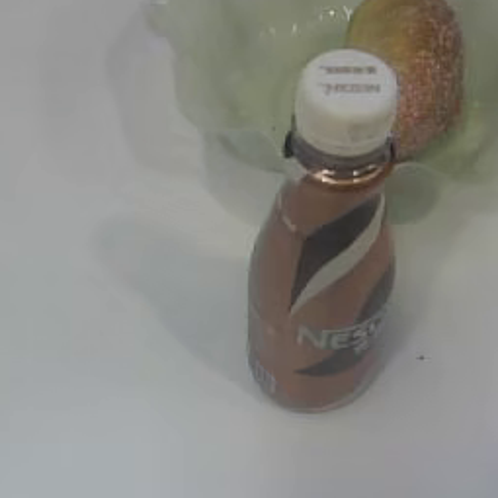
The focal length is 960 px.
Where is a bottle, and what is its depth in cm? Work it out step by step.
Location: (323, 260)
Opposite edges: (261, 229), (388, 231)
Size in pixels = sqrt((388 - 261)^2 + (231 - 229)^2) = 127 px
True size ≈ 4.7 cm
Distance = focal length * true size / size in pixels = 960 * 4.7 / 127 = 35.5 cm
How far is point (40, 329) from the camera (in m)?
0.448
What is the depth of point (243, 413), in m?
0.426
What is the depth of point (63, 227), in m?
0.481
